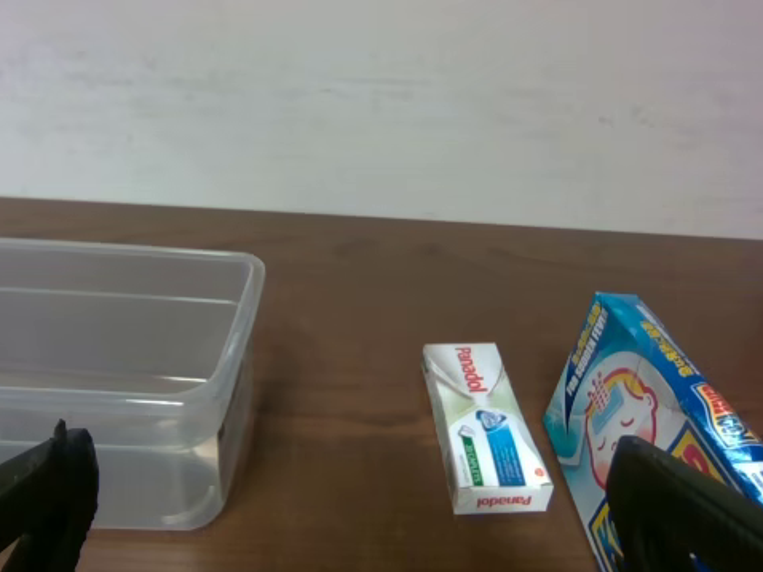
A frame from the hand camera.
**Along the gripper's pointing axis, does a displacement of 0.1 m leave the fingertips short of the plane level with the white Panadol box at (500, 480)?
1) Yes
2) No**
1

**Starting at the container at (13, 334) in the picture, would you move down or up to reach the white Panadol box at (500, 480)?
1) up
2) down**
2

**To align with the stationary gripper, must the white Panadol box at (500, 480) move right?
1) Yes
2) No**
2

